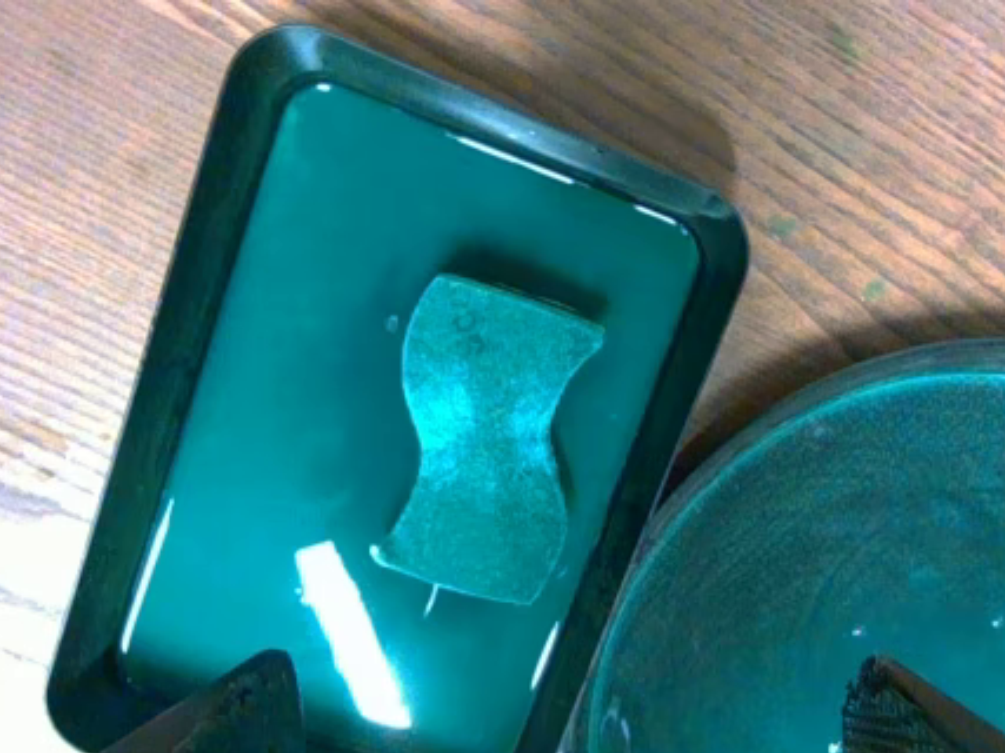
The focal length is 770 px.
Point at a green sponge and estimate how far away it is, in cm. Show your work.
Position in the image: (500, 344)
Edges: (456, 590), (512, 292)
Span in the image = √((512 − 456)² + (590 − 292)²) = 303 px
Actual span ≈ 11.6 cm
Depth = focal length × actual span ÷ span in the image = 770 × 11.6 ÷ 303 = 29.5 cm
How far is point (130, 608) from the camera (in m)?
0.308
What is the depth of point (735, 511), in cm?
33.0
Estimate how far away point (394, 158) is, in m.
0.294
